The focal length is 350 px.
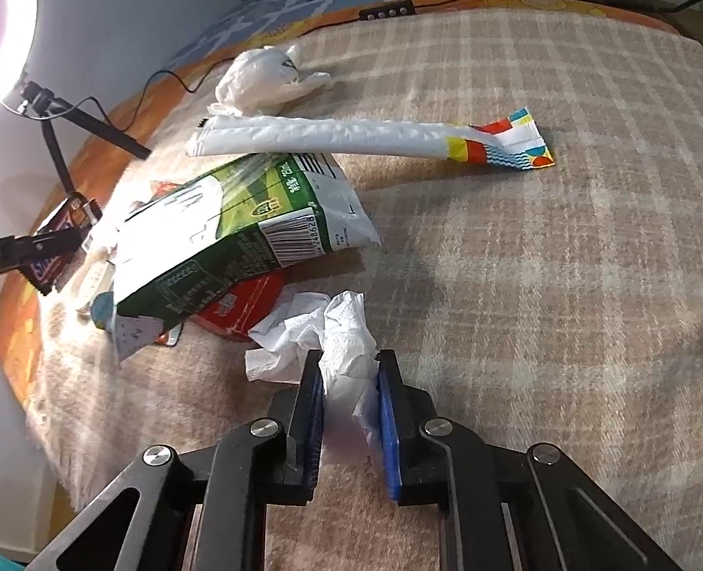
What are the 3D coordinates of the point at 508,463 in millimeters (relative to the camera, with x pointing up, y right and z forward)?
(-42, 36, 69)

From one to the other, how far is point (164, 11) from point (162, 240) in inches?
43.32

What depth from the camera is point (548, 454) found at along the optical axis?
65 millimetres

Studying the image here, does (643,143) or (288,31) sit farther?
(288,31)

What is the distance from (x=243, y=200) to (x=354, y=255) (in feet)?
0.20

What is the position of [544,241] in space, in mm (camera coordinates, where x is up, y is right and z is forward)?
(20, 91, 148)

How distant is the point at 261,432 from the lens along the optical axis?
0.08 m

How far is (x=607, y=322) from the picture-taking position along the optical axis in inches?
4.74

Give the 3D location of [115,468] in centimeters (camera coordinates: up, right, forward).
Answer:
(-12.0, -15.1, 16.7)

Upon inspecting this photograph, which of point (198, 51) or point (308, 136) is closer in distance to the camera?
point (308, 136)

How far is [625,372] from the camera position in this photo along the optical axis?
0.354 feet

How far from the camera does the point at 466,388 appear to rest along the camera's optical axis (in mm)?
131

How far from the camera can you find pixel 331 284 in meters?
0.17

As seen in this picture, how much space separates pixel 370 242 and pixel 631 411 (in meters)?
0.13

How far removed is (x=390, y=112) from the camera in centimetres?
22.6

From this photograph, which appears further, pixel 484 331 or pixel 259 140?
pixel 259 140

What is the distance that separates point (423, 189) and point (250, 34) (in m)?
0.66

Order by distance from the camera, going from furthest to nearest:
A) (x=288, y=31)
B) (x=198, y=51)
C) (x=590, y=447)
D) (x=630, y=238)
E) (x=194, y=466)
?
(x=198, y=51) > (x=288, y=31) > (x=630, y=238) > (x=590, y=447) > (x=194, y=466)

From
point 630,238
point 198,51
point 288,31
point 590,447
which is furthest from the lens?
point 198,51

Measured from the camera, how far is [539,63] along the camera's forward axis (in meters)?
0.21

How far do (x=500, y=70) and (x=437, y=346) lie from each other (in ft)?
0.71

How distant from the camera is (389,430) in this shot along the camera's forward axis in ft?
0.26

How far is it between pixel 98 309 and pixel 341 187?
20.6cm
